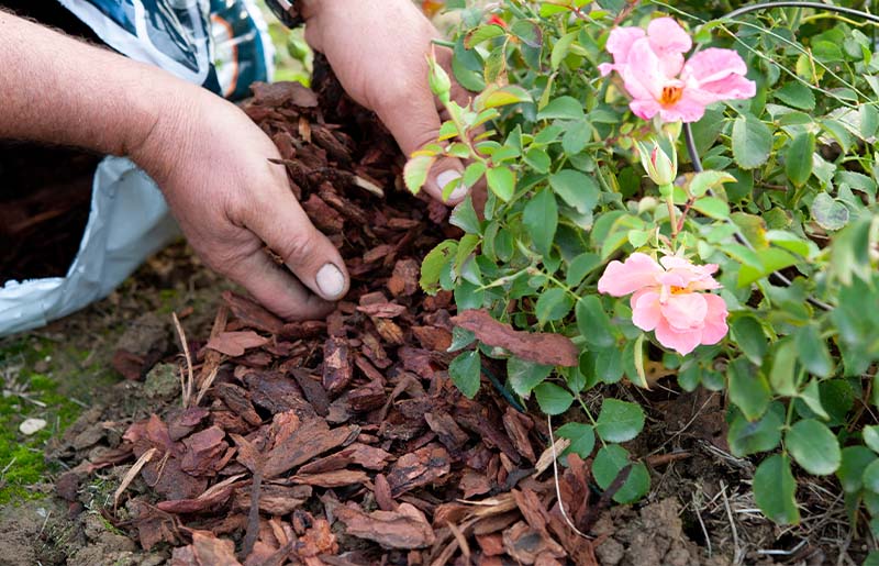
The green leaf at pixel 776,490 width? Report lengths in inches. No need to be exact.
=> about 1 inch
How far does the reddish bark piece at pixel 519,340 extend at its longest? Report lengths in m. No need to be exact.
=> about 0.08 meters
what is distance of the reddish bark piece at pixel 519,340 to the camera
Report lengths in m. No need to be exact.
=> about 0.74 meters
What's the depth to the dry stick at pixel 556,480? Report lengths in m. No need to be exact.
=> about 0.75 meters
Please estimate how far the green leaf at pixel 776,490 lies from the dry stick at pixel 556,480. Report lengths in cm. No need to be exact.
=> about 13 centimeters
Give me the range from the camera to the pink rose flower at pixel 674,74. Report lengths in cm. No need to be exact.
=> about 67 centimeters
